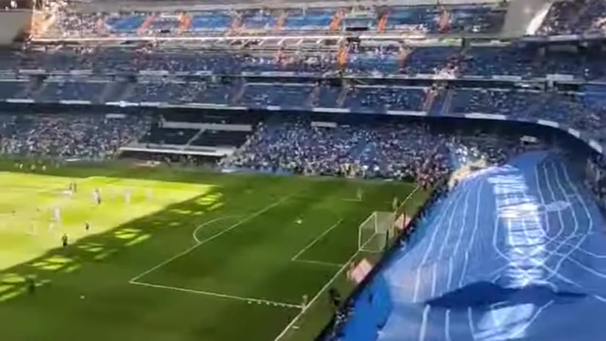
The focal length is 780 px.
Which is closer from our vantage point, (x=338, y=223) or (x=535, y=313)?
(x=535, y=313)

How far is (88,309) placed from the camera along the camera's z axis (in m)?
25.6

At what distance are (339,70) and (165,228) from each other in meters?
34.1

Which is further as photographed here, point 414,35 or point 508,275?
point 414,35

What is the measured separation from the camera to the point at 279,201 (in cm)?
4538

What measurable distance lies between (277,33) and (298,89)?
29.1ft

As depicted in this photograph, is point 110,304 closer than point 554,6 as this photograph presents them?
Yes

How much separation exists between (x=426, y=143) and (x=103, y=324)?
128ft

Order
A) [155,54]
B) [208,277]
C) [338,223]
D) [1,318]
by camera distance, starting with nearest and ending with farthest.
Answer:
1. [1,318]
2. [208,277]
3. [338,223]
4. [155,54]

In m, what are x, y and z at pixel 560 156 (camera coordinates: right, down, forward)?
(17.23, -0.97, 52.06)

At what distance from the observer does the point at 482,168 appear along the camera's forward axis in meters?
47.9

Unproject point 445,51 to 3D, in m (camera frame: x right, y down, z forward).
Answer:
(12.34, -10.33, 67.56)

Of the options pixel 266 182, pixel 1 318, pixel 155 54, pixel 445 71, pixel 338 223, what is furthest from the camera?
pixel 155 54

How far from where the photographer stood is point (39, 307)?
84.8 feet

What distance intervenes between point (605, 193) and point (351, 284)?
1601 centimetres

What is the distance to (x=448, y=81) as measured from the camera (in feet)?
209

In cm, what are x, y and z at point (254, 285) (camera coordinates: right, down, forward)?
(-176, 421, 2845)

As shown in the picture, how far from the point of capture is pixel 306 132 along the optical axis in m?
64.2

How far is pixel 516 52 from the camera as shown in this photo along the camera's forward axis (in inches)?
2532

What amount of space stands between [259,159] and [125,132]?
50.4ft

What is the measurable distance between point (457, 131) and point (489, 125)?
2554mm

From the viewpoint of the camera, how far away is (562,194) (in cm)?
3884

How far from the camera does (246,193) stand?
157 ft
